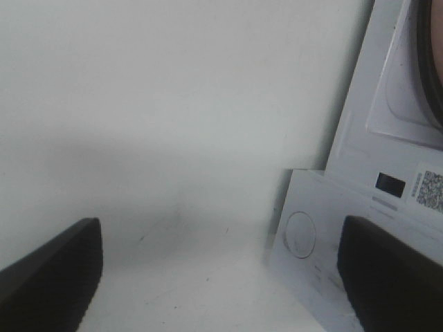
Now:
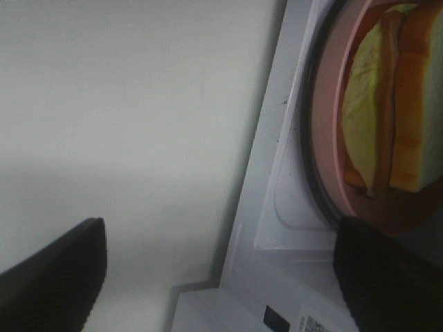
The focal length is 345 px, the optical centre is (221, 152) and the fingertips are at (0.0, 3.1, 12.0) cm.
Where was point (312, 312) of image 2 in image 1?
[430, 167]
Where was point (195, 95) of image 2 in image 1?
out of view
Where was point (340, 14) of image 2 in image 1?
out of view
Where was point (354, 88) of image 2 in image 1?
out of view
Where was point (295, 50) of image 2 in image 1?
out of view
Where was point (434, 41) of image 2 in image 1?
out of view
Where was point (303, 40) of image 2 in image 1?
out of view
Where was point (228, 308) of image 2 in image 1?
[340, 179]
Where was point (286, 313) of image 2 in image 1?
[401, 174]
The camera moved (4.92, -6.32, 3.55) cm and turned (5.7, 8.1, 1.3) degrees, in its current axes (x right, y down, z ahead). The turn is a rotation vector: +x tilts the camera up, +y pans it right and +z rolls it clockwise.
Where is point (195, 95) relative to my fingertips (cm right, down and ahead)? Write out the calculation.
Same point in image 1: out of view, so can't triangulate
Estimated depth ≈ 25.6 cm
Right of the camera = (x − centre x) × depth ÷ focal length = (195 − 221) × 25.6 ÷ 345 = -1.9 cm
Down from the camera = (y − centre y) × depth ÷ focal length = (95 − 152) × 25.6 ÷ 345 = -4.2 cm
Offset = (right, down, depth) − fingertips = (-1.9, -4.2, 25.6) − (0.0, 3.1, 12.0) = (-1.9, -7.3, 13.6) cm
Between the fingers? no
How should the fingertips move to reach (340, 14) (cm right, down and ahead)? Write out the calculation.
Same point in image 1: out of view, so can't triangulate
Estimated depth ≈ 24.3 cm
Right of the camera ≈ 8.2 cm
Down from the camera ≈ -9.7 cm
Offset = (right, down, depth) − fingertips = (8.2, -9.7, 24.3) − (0.0, 3.1, 12.0) = (8.2, -12.8, 12.3) cm
Between the fingers? no
